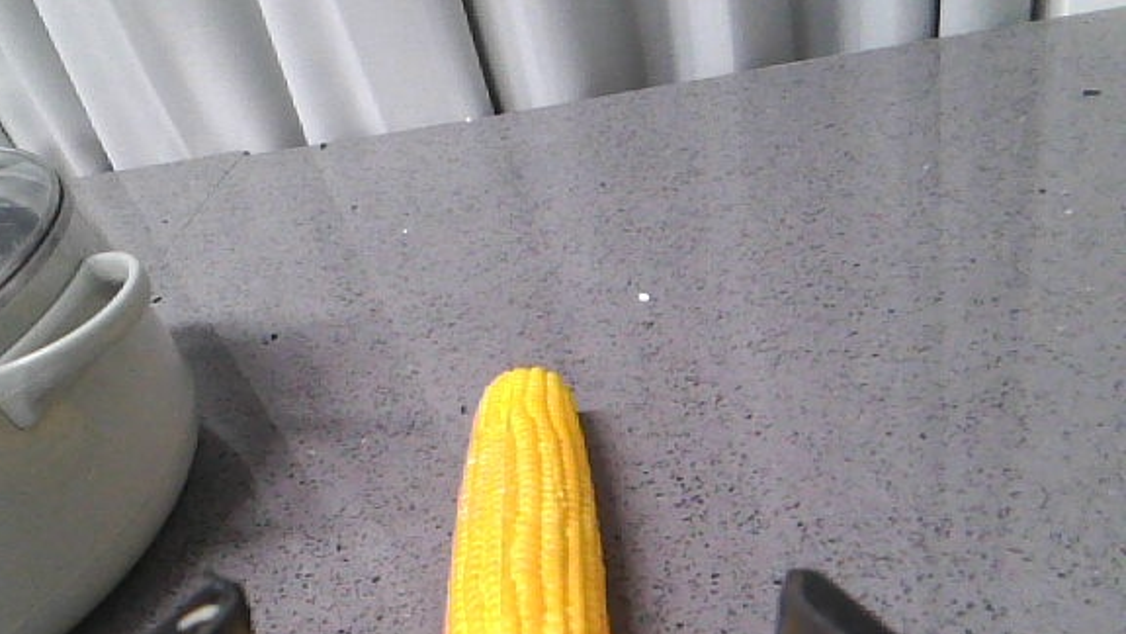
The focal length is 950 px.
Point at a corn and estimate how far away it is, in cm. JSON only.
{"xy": [524, 617], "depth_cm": 27.9}
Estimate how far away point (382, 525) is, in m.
0.394
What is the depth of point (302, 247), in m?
0.613
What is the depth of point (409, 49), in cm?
68.3
